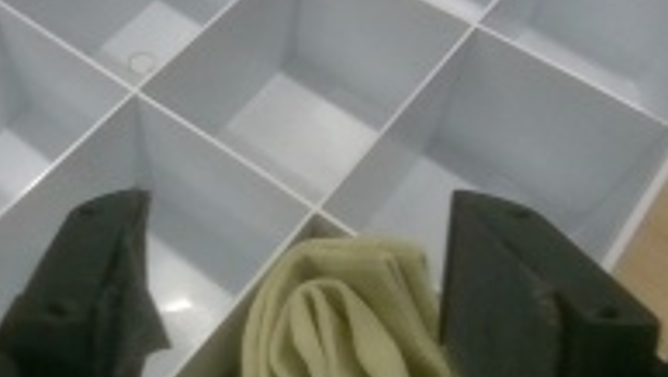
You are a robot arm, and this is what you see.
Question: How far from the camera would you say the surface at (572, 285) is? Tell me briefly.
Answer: In camera coordinates, the surface at (572, 285) has a depth of 8.0 cm.

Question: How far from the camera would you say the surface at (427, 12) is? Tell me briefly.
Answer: In camera coordinates, the surface at (427, 12) has a depth of 23.6 cm.

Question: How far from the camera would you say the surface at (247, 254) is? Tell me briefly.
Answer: In camera coordinates, the surface at (247, 254) has a depth of 23.5 cm.

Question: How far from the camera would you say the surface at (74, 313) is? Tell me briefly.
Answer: In camera coordinates, the surface at (74, 313) has a depth of 7.1 cm.

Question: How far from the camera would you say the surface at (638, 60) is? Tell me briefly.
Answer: In camera coordinates, the surface at (638, 60) has a depth of 28.3 cm.

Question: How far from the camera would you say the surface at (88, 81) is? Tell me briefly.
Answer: In camera coordinates, the surface at (88, 81) has a depth of 21.7 cm.

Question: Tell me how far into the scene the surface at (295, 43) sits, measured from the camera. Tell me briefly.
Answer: The surface at (295, 43) lies at roughly 27.5 cm from the camera.

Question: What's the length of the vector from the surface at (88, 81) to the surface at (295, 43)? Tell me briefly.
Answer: The distance of the surface at (88, 81) from the surface at (295, 43) is about 8.5 cm.

